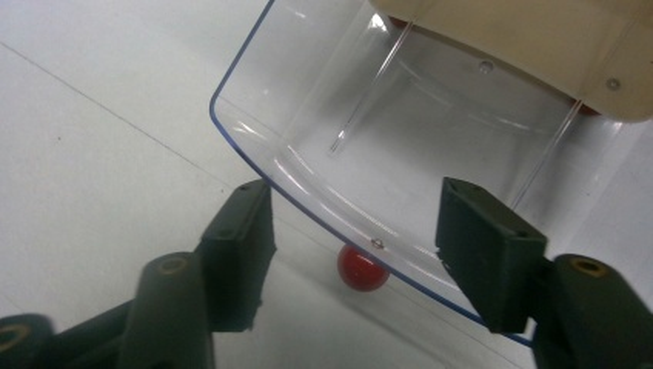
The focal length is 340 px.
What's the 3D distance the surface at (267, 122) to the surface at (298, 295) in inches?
About 3.2 inches, straight-line.
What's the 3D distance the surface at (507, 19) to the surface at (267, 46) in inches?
About 4.4 inches, straight-line.
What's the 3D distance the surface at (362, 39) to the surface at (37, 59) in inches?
About 6.9 inches, straight-line.
